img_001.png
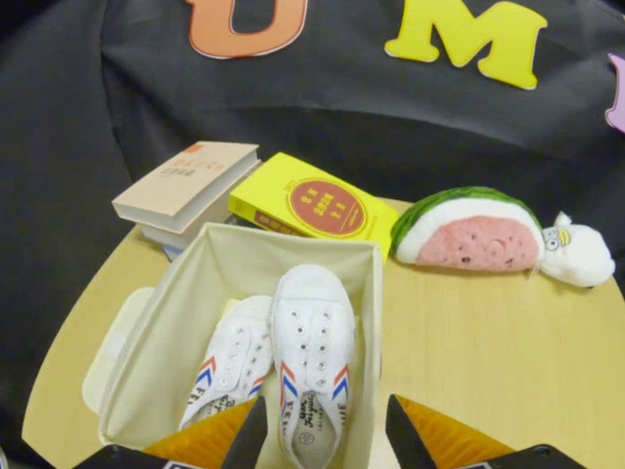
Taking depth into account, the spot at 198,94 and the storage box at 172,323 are 25in apart.
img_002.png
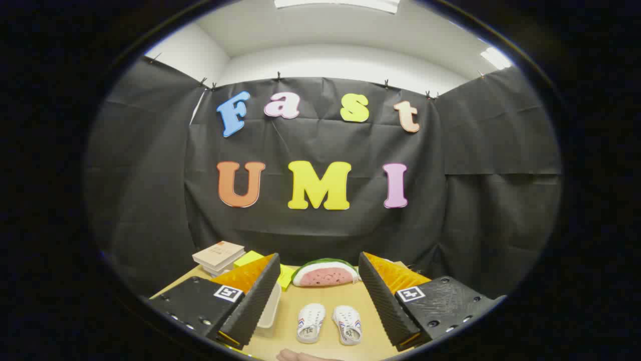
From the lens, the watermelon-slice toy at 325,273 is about 21in away.
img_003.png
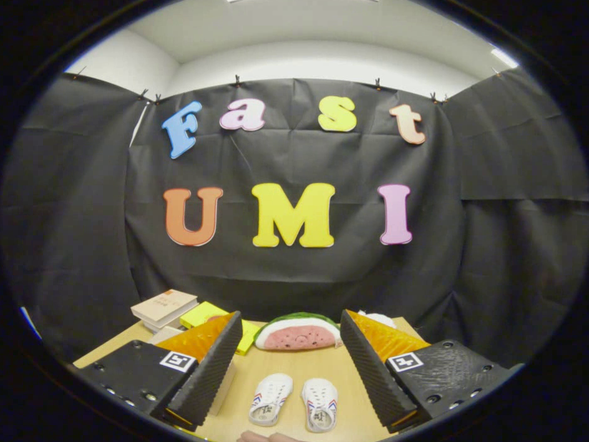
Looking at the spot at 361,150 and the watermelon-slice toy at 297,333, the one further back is the spot at 361,150.
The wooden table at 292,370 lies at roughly 16in from the camera.
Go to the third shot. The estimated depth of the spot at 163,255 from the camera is 33in.
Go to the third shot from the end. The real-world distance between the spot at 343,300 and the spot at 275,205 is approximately 8in.
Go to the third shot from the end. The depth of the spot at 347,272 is 11in.
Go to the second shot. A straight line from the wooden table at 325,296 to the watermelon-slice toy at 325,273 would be 5in long.
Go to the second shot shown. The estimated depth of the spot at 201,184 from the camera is 32in.
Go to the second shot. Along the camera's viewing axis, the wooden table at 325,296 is 19in out.
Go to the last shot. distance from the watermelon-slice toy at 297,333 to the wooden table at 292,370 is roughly 5in
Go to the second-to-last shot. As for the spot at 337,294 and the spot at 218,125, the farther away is the spot at 218,125.
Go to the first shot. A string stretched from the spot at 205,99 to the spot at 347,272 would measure 24in.
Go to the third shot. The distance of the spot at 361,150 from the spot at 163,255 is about 44in.
